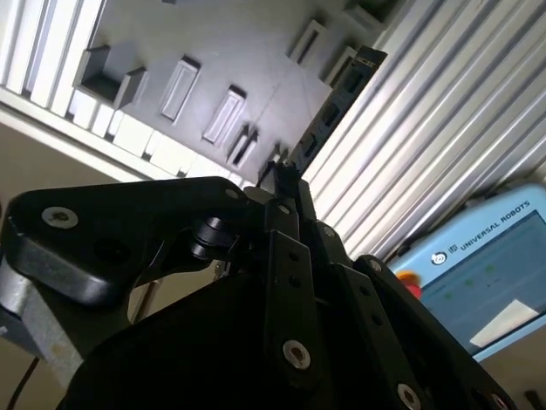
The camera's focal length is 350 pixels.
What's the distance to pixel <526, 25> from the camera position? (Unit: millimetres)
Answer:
300 mm.
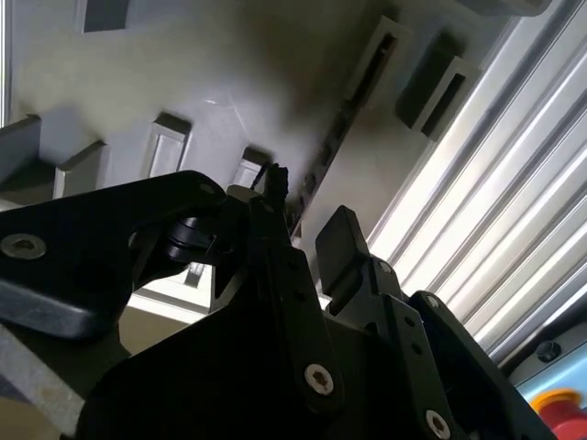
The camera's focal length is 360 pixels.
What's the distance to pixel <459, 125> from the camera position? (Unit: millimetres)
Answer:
197 mm.
